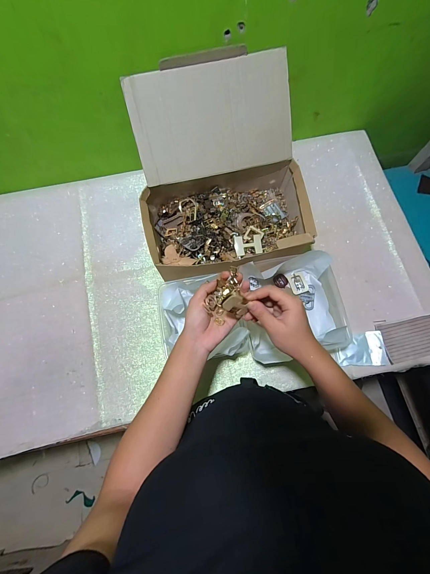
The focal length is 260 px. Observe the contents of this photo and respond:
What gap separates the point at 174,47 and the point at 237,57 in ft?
0.378

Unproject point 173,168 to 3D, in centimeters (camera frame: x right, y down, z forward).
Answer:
(-8.6, -24.7, 54.3)

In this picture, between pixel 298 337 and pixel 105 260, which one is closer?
pixel 298 337

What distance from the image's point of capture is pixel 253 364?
0.544 metres

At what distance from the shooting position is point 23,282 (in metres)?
0.603

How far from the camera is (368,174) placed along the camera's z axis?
2.176ft

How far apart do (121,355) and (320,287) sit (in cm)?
45.5

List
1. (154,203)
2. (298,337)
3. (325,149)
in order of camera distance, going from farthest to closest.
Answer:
(325,149), (154,203), (298,337)

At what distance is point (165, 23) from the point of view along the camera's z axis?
1.450ft

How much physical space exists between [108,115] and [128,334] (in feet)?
1.498

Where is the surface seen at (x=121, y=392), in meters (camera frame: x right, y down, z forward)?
(-0.190, 0.215, 0.530)

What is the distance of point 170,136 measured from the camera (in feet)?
1.721

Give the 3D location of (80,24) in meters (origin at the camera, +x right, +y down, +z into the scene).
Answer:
(-0.216, -0.419, 0.416)

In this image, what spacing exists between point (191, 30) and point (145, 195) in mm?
289

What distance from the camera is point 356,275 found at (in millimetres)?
603

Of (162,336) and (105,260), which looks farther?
(105,260)

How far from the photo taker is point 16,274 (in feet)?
2.001

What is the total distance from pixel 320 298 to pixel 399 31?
1.793 ft

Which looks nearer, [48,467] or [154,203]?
[154,203]

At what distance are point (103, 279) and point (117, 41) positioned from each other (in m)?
0.443

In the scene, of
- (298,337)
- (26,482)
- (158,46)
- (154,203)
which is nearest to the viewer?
(298,337)

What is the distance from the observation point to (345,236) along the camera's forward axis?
0.629 metres

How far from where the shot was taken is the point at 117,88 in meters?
0.501
